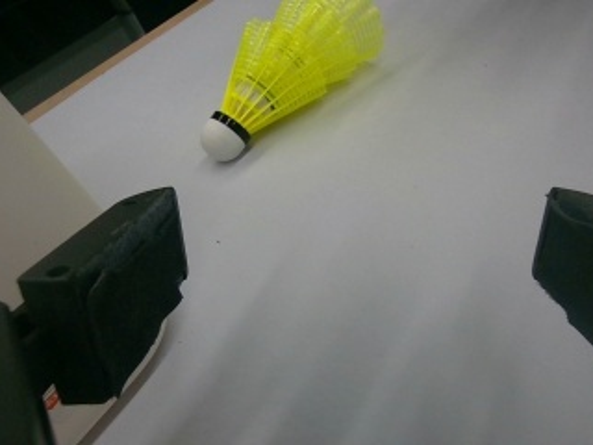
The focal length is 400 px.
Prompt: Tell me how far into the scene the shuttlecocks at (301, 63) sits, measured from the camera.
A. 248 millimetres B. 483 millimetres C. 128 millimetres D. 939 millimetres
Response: A

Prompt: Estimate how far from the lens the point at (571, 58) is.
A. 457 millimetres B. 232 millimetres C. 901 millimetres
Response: B

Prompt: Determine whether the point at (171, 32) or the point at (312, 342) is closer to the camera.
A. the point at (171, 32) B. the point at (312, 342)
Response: B

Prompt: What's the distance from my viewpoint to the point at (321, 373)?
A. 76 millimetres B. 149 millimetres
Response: B

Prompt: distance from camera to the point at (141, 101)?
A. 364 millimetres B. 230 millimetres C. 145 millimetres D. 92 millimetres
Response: A

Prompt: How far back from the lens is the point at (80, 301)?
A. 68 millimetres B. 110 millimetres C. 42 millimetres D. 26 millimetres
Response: A

